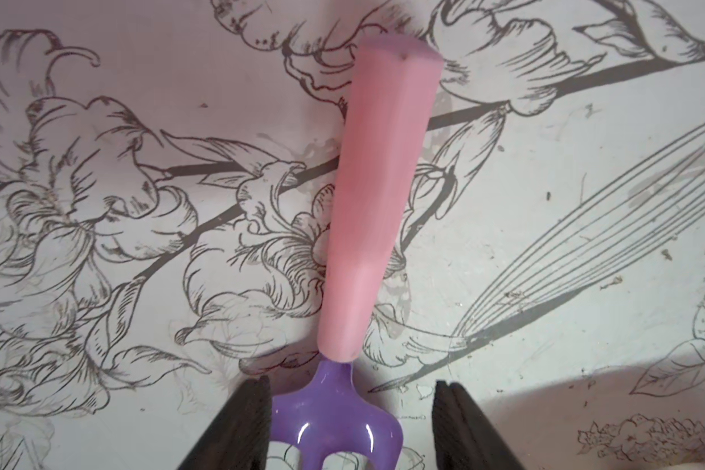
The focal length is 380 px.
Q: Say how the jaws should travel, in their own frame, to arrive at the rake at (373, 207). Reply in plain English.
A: Measured from the fingertips in the gripper frame, the rake at (373, 207) lies 6 mm right, 30 mm up and 38 mm forward.
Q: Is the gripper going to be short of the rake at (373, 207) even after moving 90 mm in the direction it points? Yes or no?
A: No.
